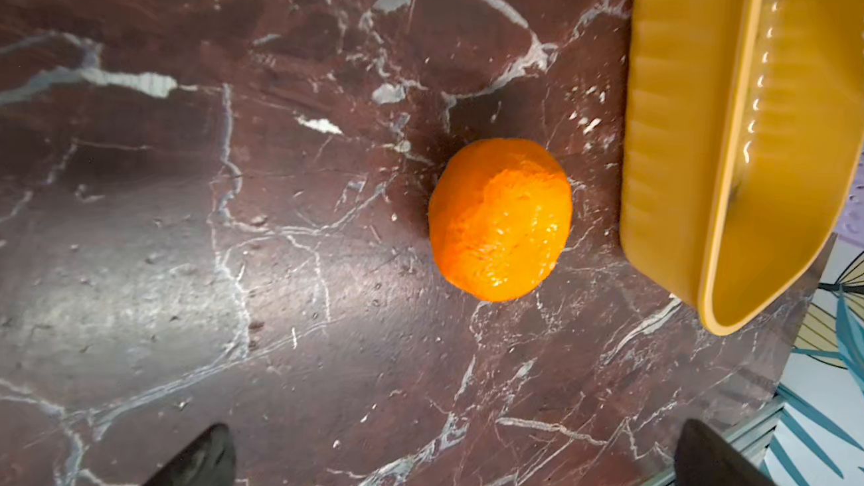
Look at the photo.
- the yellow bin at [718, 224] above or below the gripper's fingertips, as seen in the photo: above
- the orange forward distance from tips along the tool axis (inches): 3.1
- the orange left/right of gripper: right
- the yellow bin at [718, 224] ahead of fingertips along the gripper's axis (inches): 4.3
